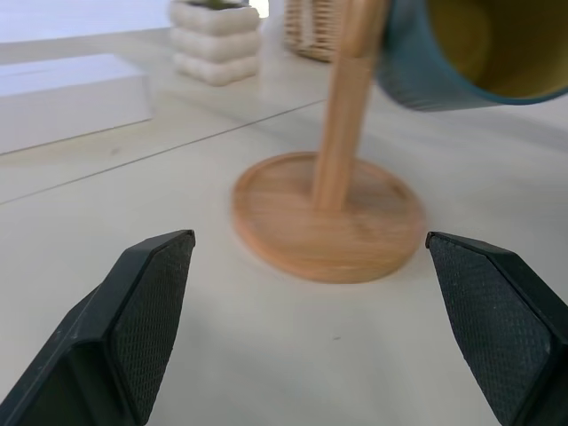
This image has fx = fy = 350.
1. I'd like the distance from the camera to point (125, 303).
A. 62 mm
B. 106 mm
A.
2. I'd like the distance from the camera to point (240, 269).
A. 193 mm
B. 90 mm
A.
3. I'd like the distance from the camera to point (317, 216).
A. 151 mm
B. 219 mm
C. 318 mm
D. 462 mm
B.
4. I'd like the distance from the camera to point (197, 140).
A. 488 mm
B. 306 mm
B.
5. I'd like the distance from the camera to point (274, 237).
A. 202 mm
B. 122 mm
A.
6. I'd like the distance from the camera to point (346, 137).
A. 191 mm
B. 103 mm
A.
